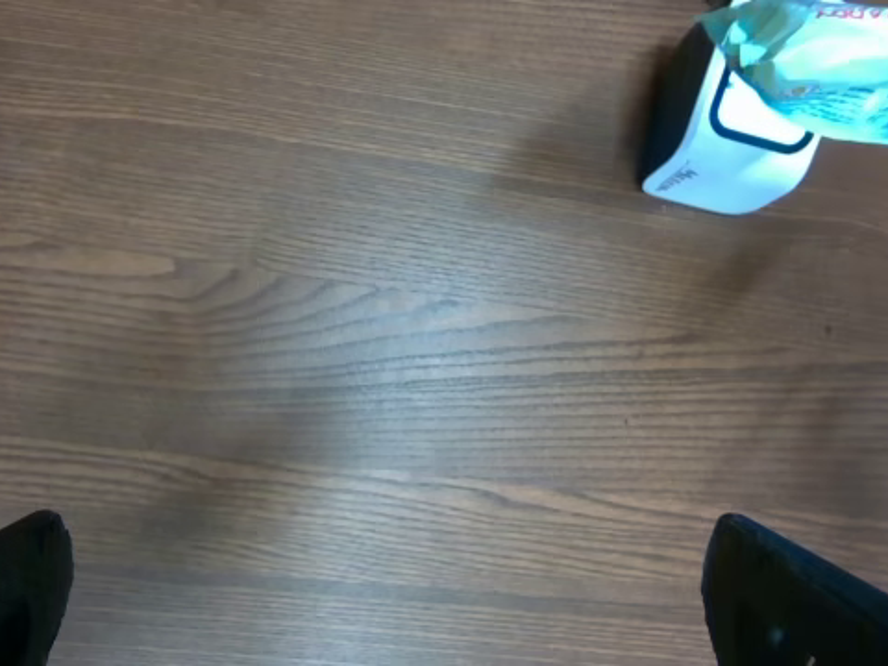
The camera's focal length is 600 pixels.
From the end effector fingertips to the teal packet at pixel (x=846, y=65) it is 28.3 cm.
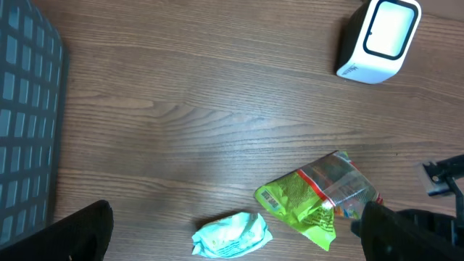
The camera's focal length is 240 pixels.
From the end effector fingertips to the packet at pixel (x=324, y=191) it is 33.0 cm.
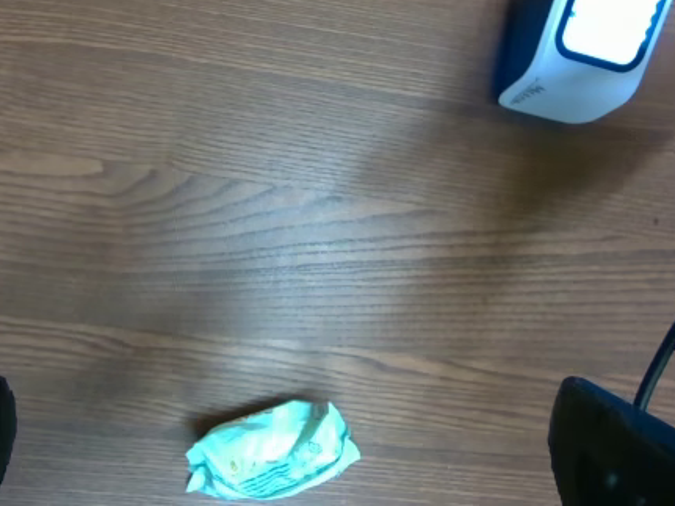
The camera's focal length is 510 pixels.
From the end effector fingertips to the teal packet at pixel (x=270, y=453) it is 28.1 cm.
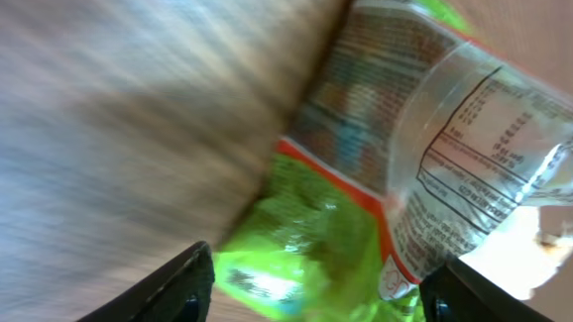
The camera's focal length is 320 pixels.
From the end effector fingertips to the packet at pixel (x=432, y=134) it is 5.1 cm.
